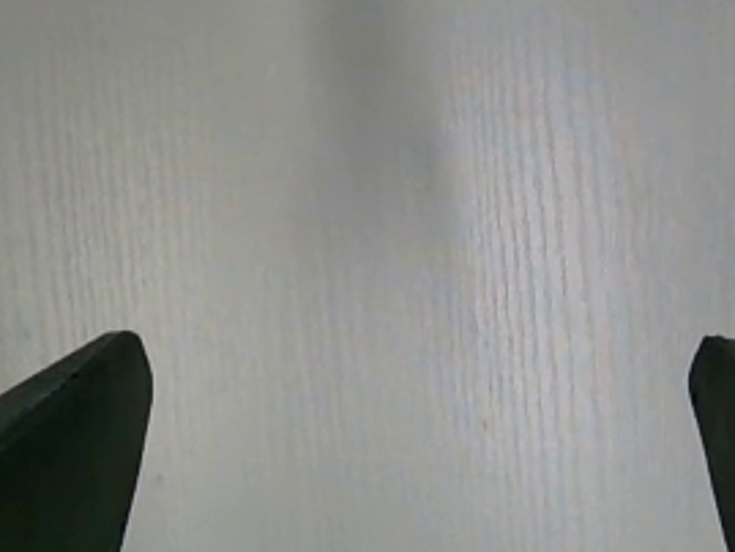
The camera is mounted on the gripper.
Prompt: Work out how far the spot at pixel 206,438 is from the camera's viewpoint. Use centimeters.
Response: around 29.8 cm

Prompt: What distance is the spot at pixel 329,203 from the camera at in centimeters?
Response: around 28.4 cm

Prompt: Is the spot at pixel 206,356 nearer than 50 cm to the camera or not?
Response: yes

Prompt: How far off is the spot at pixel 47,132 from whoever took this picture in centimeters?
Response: around 27.9 cm

